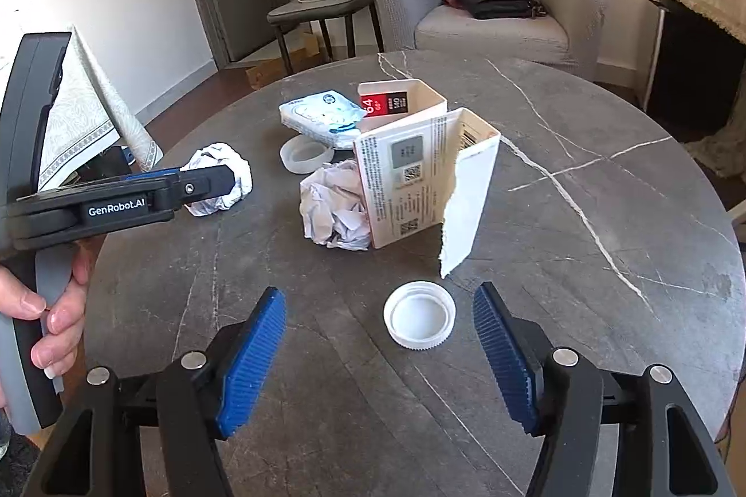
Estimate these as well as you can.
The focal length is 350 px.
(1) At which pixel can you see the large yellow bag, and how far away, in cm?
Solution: This photo doesn't show any large yellow bag.
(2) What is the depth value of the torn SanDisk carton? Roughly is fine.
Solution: The camera sees the torn SanDisk carton at a depth of 16 centimeters.
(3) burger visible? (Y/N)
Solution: N.
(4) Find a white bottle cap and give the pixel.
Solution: 420,315
